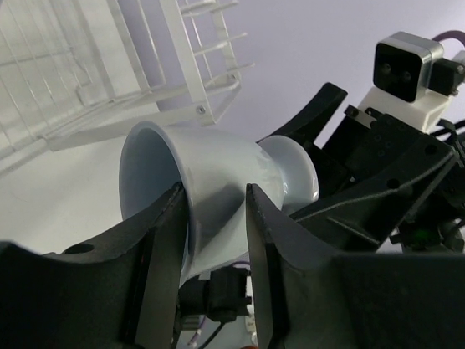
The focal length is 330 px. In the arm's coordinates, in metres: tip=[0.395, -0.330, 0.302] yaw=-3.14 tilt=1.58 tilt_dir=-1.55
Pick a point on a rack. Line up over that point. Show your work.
Rack: pixel (64, 76)
Spot straight below the gripper: (216, 189)
Error right in the picture: about 0.059 m (measured in the arm's xy plane; from this camera angle, the point appears left of the landing spot)
Error up in the picture: about 0.297 m
Picture right, in the arm's axes = (cos(yaw), sin(yaw)) = (cos(-3.14), sin(-3.14)) = (-1.000, -0.002)
Picture up, in the arm's axes = (-sin(yaw), cos(yaw)) = (0.002, -1.000)
Move = error right * picture right + error up * picture up = 0.059 * (-1.000, -0.002) + 0.297 * (0.002, -1.000) = (-0.058, -0.297) m
Goal = tip + move = (0.395, -0.330) + (-0.058, -0.297) = (0.337, -0.627) m
Distance to move = sqrt((-0.058)^2 + (-0.297)^2) = 0.303 m
Lined up to begin with (within 0.02 m)? 0.303 >= 0.02, so no
